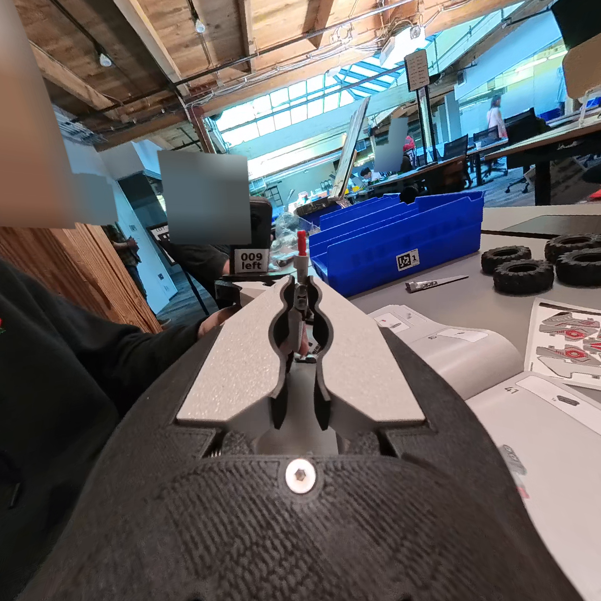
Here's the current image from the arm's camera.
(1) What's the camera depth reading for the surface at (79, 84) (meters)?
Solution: It's roughly 3.45m from the lens.
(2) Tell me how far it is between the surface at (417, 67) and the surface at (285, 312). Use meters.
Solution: Somewhere around 3.86m.
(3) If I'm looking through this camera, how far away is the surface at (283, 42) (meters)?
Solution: It's about 4.14m away.
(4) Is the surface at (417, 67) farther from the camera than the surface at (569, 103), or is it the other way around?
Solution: The surface at (569, 103), I'd say.
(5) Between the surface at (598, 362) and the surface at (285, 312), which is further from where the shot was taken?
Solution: That's the surface at (598, 362).
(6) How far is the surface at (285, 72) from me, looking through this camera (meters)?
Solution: Maybe 4.36m.
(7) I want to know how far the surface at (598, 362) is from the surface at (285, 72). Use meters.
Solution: ~5.79m
